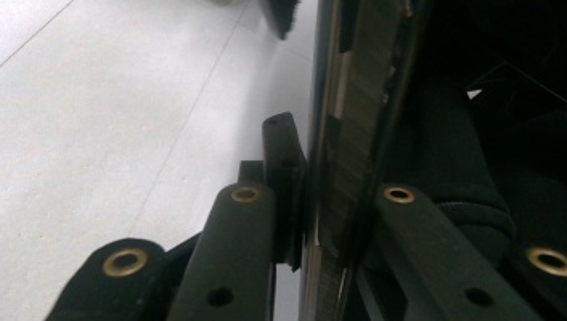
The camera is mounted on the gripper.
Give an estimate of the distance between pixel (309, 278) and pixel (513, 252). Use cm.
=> 4.7 centimetres
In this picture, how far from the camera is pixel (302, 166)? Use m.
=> 0.090 metres
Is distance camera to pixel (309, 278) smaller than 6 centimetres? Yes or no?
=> no
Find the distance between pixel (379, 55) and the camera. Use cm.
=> 5.7 centimetres
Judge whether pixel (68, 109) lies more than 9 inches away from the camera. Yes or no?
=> no
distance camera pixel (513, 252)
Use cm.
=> 6.5 centimetres
